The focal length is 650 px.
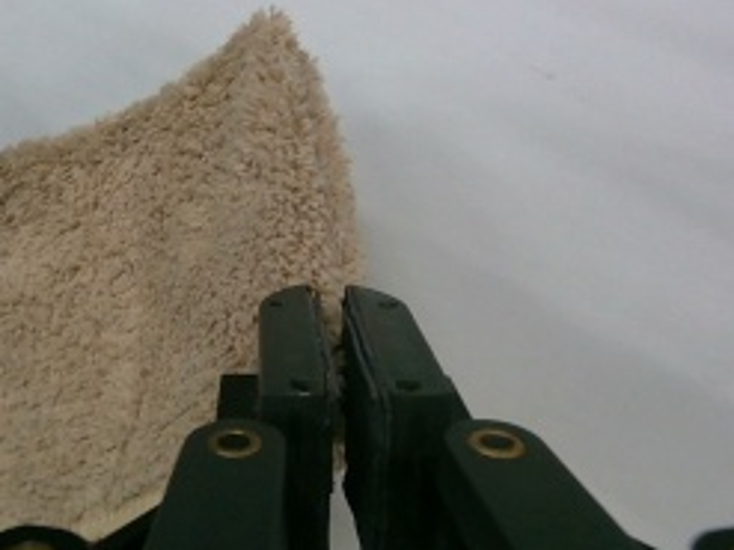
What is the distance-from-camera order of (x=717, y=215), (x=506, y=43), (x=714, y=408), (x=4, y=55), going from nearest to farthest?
(x=714, y=408) → (x=717, y=215) → (x=506, y=43) → (x=4, y=55)

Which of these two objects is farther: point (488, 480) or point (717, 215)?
point (717, 215)

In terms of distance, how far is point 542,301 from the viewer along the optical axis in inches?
7.41

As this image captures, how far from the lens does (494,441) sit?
73 millimetres

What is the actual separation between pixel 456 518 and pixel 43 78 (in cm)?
27.4

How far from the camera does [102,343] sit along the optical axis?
0.168 m

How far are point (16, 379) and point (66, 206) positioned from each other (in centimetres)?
5.3

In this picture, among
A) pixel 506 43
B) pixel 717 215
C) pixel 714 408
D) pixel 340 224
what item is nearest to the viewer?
pixel 340 224

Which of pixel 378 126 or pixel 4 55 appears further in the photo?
pixel 4 55

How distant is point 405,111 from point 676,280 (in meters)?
0.101

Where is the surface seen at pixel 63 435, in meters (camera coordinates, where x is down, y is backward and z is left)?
(0.042, -0.159, 0.079)

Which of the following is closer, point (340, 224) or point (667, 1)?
point (340, 224)

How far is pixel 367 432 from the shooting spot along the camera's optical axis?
8.2 cm

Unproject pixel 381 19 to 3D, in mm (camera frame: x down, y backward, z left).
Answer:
(-100, -260, -5)

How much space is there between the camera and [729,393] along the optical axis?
17.1 centimetres

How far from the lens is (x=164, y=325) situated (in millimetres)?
163

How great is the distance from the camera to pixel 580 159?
0.700 feet

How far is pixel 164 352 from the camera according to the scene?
0.160 m

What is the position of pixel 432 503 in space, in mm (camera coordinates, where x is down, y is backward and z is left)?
(27, -77, -7)

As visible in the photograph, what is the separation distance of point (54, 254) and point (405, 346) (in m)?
0.133

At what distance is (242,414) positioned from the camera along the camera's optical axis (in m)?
0.088

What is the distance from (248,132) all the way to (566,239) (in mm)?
99

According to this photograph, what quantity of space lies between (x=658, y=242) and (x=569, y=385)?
0.052 metres
